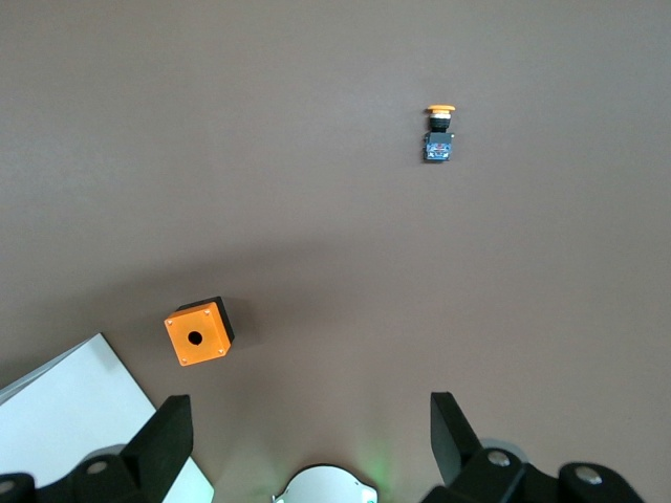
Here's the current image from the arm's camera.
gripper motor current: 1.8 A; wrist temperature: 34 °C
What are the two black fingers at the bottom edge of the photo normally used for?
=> They are normally used for gripping and picking things up.
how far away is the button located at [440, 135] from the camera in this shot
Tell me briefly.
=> About 23.0 inches from the camera.
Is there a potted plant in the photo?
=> No, there isn't.
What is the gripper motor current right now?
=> The gripper motor current is 1.8 A.
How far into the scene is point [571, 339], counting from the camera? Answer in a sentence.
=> It's about 26.8 inches away.
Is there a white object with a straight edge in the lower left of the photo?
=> Yes, there is a white object with a straight edge in the lower left.
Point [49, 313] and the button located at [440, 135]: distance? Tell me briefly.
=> About 26.7 inches apart.
